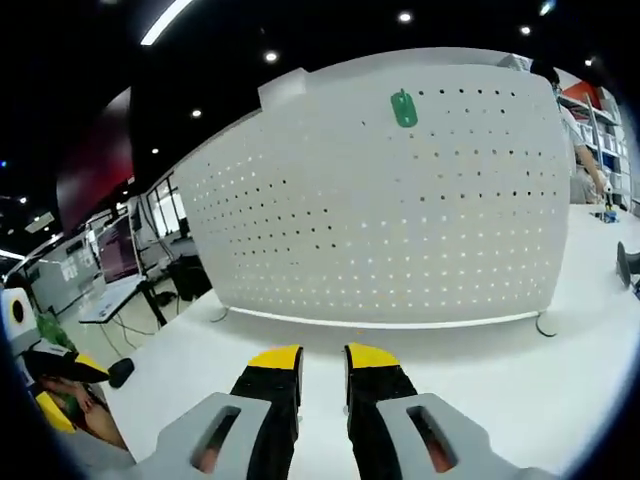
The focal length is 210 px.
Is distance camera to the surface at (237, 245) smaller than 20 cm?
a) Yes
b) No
b) No
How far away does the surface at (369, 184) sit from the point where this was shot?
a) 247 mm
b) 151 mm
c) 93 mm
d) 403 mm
a) 247 mm
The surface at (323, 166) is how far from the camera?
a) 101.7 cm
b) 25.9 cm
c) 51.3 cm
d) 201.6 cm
b) 25.9 cm
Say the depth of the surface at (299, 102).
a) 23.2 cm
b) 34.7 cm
a) 23.2 cm
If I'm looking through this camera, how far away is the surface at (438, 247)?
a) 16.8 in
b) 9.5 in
b) 9.5 in
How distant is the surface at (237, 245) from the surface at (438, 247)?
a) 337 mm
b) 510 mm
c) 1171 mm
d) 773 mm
a) 337 mm
